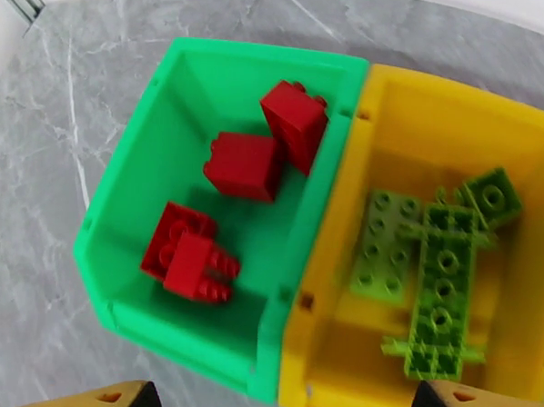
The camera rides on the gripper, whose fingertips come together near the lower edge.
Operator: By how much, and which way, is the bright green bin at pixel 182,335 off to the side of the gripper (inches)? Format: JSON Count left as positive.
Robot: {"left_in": 2.2}
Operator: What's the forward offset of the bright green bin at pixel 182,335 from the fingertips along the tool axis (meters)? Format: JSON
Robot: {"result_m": 0.082}
